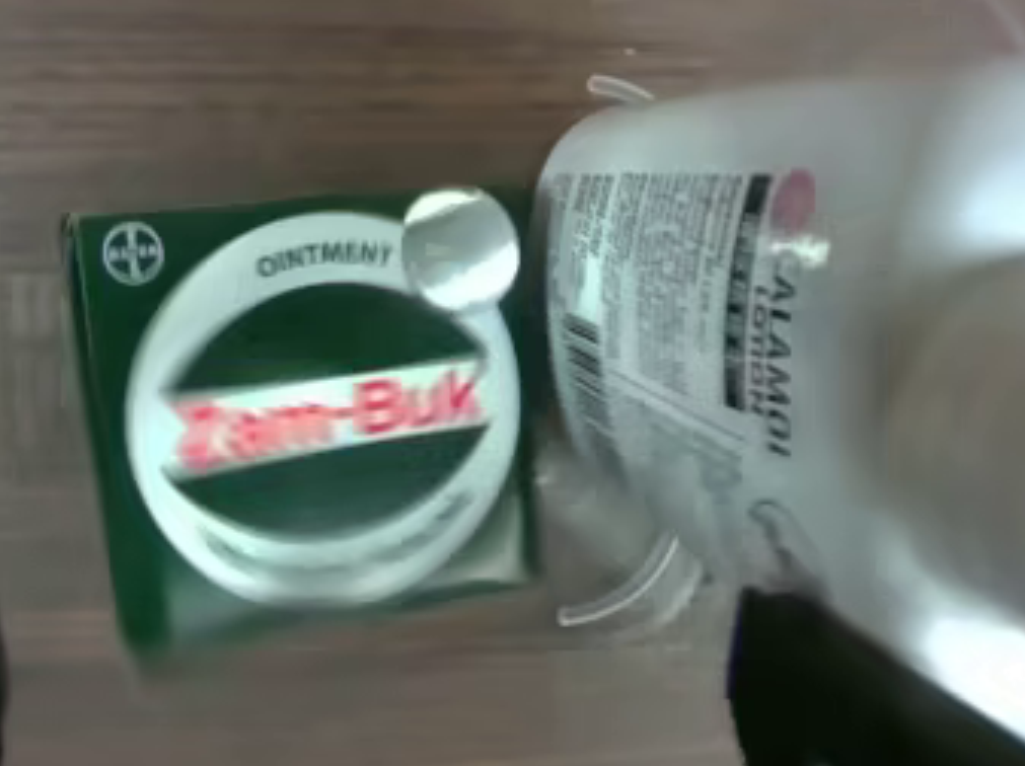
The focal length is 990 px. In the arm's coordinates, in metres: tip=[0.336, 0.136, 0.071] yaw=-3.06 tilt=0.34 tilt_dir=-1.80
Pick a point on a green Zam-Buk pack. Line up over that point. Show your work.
Green Zam-Buk pack: pixel (302, 399)
Where the gripper would land: (354, 462)
Error right in the image ≈ -0.007 m
Error up in the image ≈ 0.010 m
Image right, in the arm's axes = (cos(yaw), sin(yaw)) = (cos(-3.06), sin(-3.06)) = (-0.997, -0.082)
Image up, in the arm's axes = (-sin(yaw), cos(yaw)) = (0.082, -0.997)
Move = error right × image right + error up × image up = -0.007 × (-0.997, -0.082) + 0.010 × (0.082, -0.997) = (0.008, -0.009) m
Goal = tip + move = (0.336, 0.136) + (0.008, -0.009) = (0.344, 0.127) m
Distance to move = √(0.008² + (-0.009)²) = 0.012 m
Lined up to begin with (within 0.02 m)? 0.012 < 0.02, so yes
